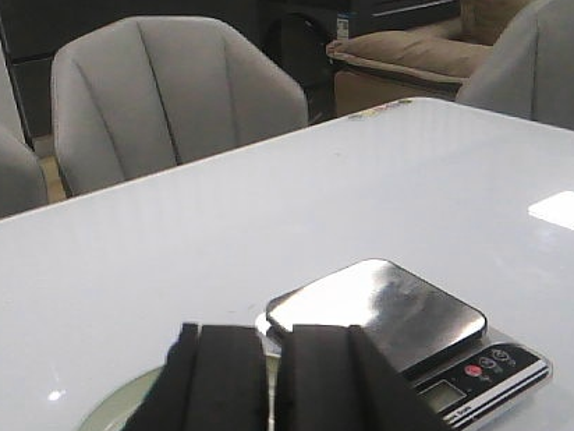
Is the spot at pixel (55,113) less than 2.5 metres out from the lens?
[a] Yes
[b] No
[a] Yes
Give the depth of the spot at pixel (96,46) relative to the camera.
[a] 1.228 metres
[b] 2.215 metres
[a] 1.228 metres
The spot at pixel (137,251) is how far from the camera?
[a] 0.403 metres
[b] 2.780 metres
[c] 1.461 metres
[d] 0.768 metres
[d] 0.768 metres
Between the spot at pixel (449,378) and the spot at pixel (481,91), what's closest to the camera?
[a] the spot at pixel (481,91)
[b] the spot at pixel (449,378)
[b] the spot at pixel (449,378)
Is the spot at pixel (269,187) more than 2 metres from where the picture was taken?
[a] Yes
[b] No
[b] No
